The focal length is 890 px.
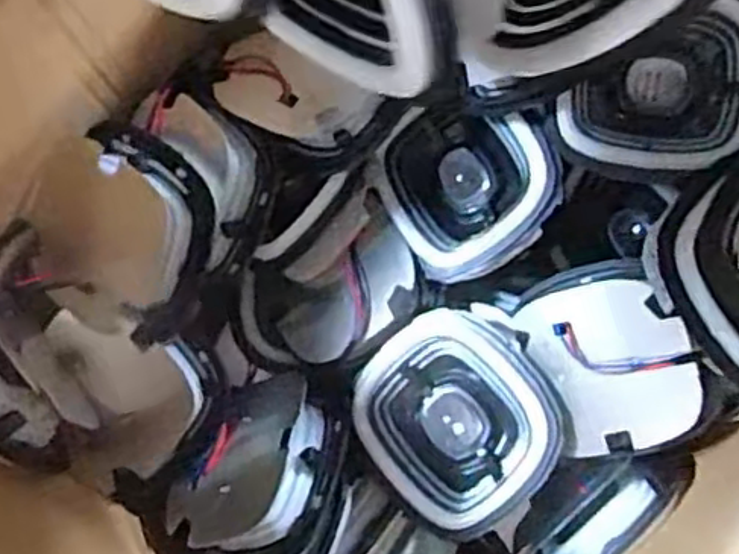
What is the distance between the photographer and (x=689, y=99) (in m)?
0.58

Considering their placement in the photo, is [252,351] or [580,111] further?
[252,351]

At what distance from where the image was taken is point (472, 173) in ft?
2.05

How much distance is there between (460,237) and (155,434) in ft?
0.81

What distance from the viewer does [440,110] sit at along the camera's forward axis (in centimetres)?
63.6

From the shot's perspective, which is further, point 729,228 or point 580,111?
point 580,111

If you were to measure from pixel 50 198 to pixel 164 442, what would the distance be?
0.18 m

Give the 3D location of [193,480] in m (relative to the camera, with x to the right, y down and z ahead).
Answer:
(-0.119, 0.138, 0.613)

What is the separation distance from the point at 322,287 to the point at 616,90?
9.72 inches

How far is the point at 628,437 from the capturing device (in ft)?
1.86

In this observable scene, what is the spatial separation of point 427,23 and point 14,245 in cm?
43.5

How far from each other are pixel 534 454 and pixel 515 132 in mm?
217

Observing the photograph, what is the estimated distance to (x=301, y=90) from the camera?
0.58m

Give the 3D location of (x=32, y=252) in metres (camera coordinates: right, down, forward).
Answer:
(-0.228, -0.017, 0.619)

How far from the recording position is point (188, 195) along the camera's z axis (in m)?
0.57

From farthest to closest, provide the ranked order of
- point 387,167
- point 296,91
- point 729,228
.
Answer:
1. point 387,167
2. point 296,91
3. point 729,228

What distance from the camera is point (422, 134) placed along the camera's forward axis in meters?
0.64

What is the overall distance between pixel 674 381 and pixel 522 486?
119 mm

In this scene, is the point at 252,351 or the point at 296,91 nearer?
the point at 296,91

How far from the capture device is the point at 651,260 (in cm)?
54.7

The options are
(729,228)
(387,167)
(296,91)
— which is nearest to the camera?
(729,228)

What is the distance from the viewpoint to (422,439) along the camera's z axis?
0.63 m

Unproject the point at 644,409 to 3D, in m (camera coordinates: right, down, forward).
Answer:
(0.175, 0.084, 0.560)
